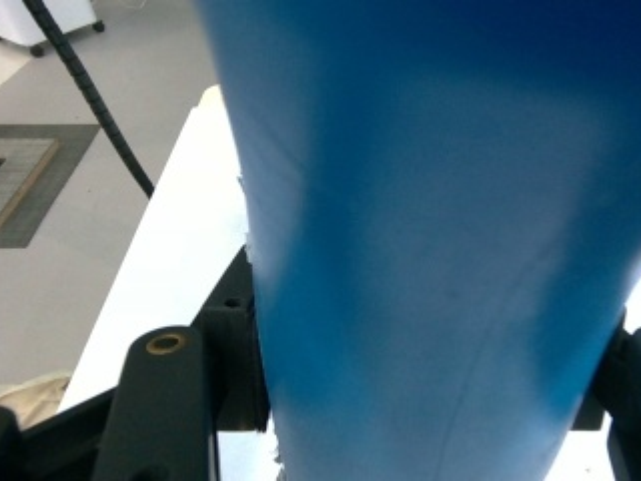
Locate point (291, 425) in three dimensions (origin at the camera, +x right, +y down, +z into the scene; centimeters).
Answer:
(-0.5, 3.3, 7.7)

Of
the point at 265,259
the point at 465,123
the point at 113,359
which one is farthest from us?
the point at 113,359

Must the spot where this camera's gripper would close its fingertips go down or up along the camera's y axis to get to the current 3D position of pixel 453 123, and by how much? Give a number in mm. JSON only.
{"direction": "up", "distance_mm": 18}

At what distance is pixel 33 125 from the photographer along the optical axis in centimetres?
196.5

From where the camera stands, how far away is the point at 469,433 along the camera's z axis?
0.07m

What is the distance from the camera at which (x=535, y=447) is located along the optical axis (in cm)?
7.2

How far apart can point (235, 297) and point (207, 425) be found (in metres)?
0.03

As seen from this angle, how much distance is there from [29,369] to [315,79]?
142.2cm

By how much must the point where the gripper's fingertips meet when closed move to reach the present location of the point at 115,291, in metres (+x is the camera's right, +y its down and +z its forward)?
(-0.150, 0.027, 0.183)

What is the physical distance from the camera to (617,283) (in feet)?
0.17

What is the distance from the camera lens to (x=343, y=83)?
0.04 m

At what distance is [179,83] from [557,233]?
2.30 metres

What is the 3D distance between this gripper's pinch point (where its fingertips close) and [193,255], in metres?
0.23

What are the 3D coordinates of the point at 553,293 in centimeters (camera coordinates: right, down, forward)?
(2.9, 0.7, 5.1)

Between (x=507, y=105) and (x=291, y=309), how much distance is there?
0.128ft

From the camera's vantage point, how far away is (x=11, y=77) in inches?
88.56

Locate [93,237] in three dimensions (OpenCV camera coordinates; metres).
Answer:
(-0.751, -0.010, 1.496)

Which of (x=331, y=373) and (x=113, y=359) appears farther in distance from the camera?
(x=113, y=359)

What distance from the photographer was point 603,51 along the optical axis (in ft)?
0.12

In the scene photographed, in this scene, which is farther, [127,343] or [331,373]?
[127,343]

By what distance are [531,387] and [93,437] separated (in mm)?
66

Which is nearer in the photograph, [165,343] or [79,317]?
[165,343]

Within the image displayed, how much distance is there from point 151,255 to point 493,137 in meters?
0.30

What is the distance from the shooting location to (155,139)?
5.854 ft

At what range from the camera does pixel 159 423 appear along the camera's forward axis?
5.5 centimetres

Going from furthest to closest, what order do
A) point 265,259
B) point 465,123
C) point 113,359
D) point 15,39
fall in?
point 15,39 > point 113,359 > point 265,259 > point 465,123

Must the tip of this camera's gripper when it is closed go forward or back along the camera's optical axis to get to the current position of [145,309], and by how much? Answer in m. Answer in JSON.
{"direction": "forward", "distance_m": 0.172}
